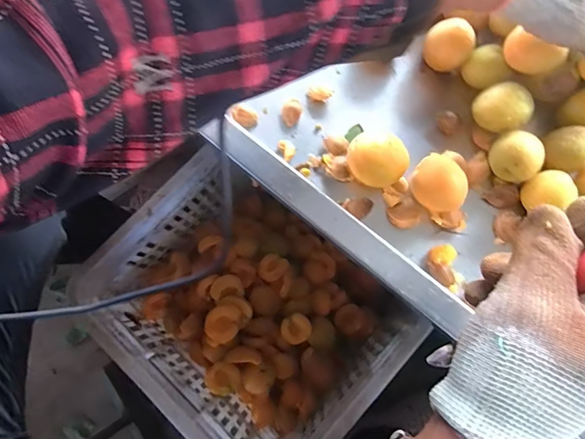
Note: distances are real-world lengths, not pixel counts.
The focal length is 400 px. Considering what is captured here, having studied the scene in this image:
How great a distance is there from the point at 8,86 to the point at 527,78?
0.388 meters

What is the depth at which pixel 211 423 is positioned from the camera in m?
0.488

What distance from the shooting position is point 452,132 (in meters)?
0.376

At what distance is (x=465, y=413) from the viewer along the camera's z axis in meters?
0.166

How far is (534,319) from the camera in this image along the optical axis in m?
0.158

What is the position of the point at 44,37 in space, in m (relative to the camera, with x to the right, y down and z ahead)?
(-0.082, -0.061, 0.133)

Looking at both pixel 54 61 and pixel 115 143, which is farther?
pixel 115 143

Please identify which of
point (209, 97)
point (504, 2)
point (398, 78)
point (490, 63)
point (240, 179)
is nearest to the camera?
point (209, 97)

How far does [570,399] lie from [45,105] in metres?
0.222

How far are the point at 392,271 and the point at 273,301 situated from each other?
0.312 metres

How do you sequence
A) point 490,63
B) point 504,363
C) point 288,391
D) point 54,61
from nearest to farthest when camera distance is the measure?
point 54,61 → point 504,363 → point 490,63 → point 288,391

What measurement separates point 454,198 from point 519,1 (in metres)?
0.157

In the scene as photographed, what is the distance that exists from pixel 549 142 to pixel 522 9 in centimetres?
15.3

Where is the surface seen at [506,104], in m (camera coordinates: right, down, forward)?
(0.189, -0.101, 0.336)

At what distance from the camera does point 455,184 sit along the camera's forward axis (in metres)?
0.333

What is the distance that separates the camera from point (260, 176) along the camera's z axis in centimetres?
32.3

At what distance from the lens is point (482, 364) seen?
16.6cm

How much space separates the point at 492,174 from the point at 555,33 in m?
0.133

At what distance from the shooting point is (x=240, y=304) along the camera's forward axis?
1.888 feet

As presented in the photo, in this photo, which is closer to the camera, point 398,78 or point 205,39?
point 205,39

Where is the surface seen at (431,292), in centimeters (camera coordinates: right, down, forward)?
(10.7, 5.6, 30.0)

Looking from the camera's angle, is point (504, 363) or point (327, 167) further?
point (327, 167)

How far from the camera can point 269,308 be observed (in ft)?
1.910
